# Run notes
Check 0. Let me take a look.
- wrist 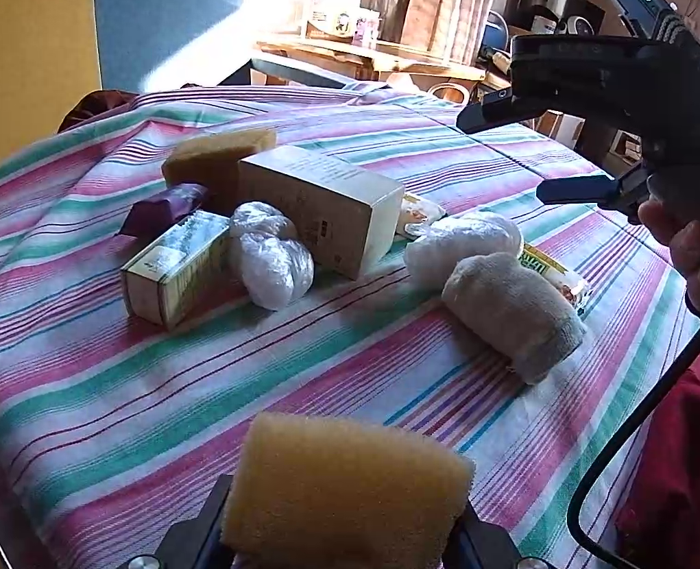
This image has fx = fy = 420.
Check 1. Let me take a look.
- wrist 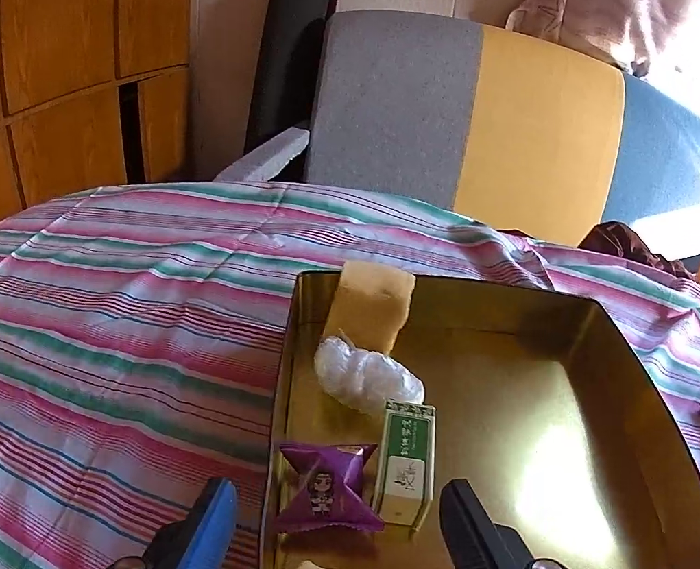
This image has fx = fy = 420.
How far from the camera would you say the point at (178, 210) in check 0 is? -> 23.5 cm
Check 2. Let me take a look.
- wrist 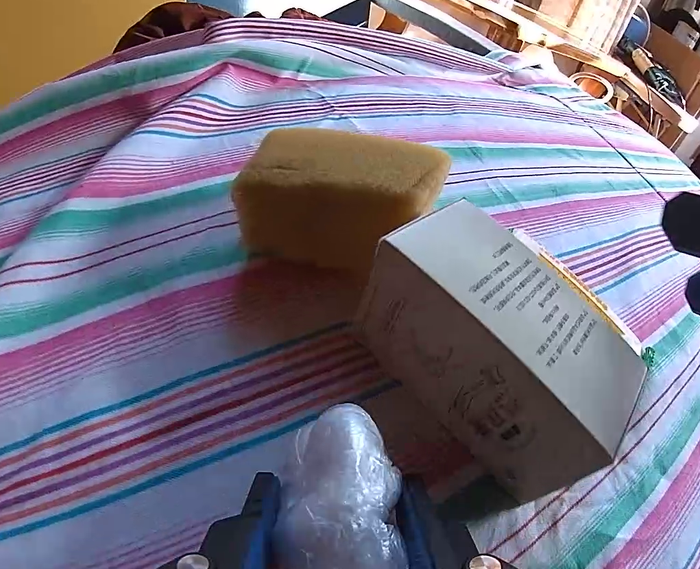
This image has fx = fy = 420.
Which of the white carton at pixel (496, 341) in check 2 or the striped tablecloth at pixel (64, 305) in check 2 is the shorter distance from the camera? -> The white carton
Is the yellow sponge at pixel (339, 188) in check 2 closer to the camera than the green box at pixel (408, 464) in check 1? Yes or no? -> Yes
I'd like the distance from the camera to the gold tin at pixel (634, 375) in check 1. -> 27.8 cm
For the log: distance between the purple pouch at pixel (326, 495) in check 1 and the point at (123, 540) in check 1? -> 12.3 cm
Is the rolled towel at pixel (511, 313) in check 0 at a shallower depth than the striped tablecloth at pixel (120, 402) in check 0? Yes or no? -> No
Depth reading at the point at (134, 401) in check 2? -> 12.6 cm
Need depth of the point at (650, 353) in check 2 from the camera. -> 18.5 cm
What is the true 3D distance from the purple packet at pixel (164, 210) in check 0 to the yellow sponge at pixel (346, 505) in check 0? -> 21.2 cm
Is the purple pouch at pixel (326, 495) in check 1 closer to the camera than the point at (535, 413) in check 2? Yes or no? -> No
